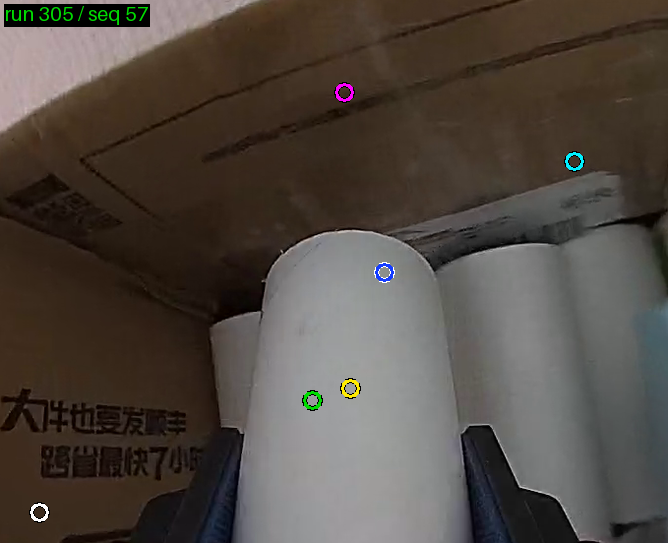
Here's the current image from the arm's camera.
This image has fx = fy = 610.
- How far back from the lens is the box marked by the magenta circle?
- 138mm
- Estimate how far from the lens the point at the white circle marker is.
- 145mm
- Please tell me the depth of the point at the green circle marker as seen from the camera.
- 107mm
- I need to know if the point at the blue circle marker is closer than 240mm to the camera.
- Yes
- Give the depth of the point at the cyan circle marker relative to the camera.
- 163mm
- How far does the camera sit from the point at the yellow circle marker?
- 108mm
